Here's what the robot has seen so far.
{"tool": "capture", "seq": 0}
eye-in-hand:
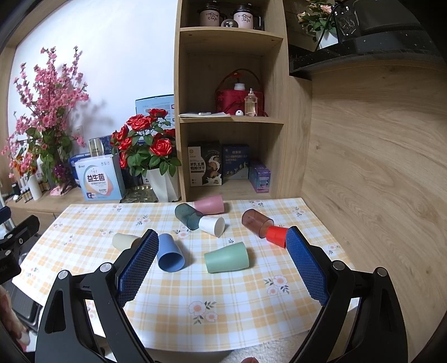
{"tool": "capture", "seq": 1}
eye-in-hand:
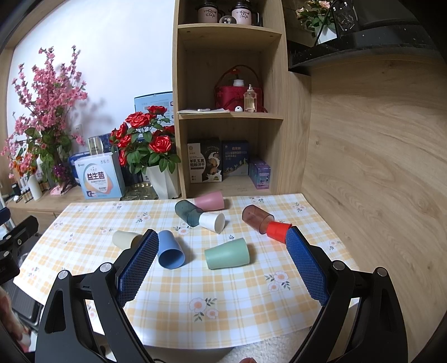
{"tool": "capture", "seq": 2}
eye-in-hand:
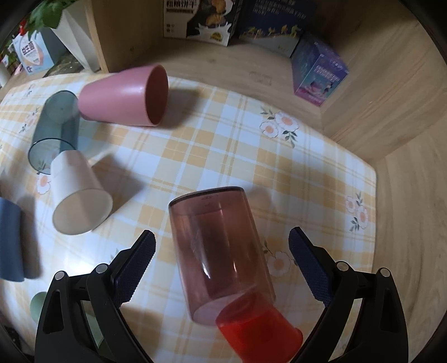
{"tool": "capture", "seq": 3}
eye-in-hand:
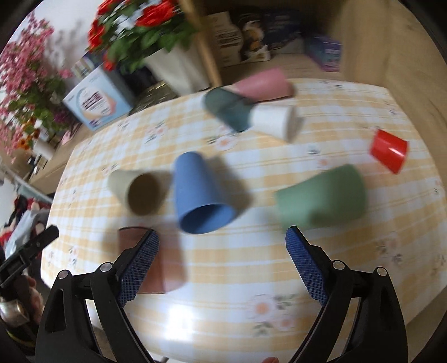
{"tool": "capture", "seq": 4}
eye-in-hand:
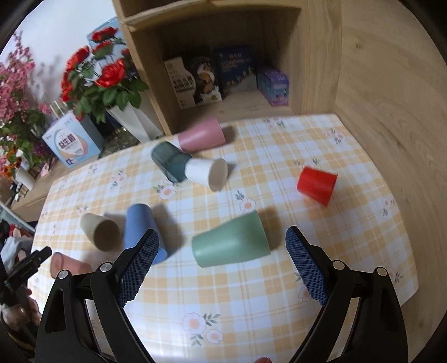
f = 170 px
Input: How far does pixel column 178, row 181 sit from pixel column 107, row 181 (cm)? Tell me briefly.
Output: It's about 24.8 centimeters.
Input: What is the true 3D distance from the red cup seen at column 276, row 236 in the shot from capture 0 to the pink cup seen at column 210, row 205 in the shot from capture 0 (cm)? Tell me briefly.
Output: Around 26.5 centimeters.
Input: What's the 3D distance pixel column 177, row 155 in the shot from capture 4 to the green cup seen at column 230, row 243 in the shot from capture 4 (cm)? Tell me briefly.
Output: Roughly 21.0 centimeters in a straight line.
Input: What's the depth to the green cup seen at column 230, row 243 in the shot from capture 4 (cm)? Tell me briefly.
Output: Close to 21.8 centimeters.
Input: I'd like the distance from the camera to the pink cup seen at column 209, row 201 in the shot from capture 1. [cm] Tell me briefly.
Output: Approximately 63.0 centimeters.
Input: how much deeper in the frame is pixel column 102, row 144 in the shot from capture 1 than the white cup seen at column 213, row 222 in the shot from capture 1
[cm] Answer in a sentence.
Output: Pixel column 102, row 144 in the shot from capture 1 is farther by 25.6 centimeters.
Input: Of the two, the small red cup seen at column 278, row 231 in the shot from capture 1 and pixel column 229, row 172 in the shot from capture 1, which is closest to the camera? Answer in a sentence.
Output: The small red cup seen at column 278, row 231 in the shot from capture 1 is closest.
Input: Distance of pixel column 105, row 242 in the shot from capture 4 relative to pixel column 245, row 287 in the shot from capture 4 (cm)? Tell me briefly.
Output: Around 29.0 centimeters.
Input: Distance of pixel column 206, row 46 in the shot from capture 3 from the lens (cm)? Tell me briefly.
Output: Approximately 30.2 centimeters.
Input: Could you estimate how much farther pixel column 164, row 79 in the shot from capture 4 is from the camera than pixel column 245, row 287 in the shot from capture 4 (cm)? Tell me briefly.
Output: by 22.8 centimeters
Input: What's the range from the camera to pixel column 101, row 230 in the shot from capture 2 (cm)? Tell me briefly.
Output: Around 14.4 centimeters.
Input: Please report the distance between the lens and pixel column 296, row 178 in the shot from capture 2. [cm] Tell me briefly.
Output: It's about 20.1 centimeters away.
